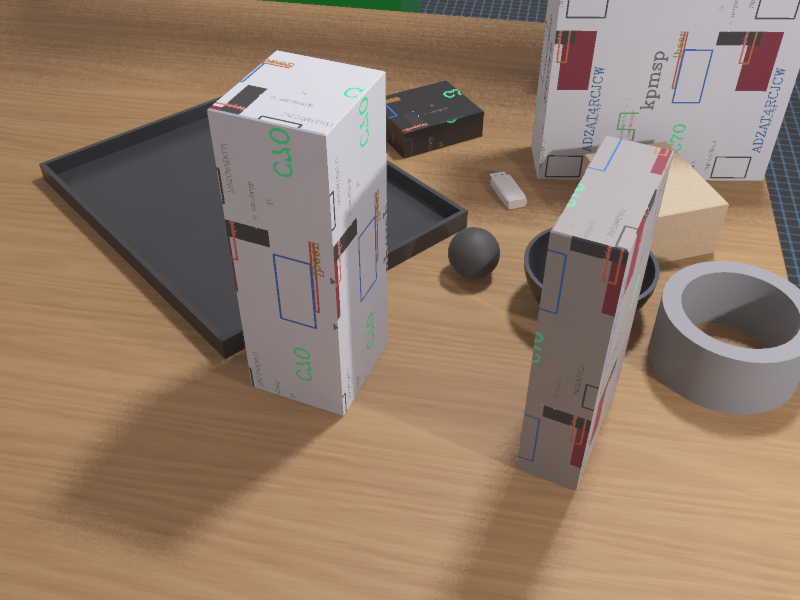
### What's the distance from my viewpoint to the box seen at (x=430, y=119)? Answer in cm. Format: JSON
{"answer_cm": 79.9}

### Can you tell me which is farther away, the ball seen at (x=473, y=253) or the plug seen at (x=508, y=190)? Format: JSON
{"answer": "plug"}

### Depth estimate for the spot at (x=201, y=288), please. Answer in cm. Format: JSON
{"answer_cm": 65.8}

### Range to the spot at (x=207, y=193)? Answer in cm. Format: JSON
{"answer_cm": 75.3}

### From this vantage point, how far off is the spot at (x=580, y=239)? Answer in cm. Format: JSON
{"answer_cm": 41.0}

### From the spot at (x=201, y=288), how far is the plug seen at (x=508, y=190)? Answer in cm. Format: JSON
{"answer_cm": 27.2}

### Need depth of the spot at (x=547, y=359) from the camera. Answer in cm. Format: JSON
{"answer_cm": 46.6}

